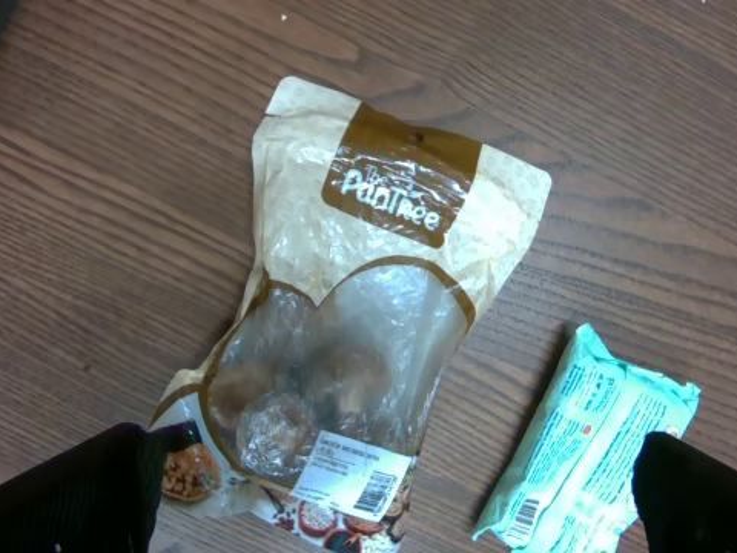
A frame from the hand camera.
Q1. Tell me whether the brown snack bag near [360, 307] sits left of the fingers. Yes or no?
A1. yes

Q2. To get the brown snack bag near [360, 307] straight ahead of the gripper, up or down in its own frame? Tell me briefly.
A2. It's down in the gripper's frame.

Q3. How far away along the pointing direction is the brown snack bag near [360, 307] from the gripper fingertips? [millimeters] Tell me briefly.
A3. Close to 143 mm.

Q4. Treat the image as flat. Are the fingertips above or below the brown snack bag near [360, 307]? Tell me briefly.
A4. The fingertips appear below the brown snack bag near [360, 307] in the image.

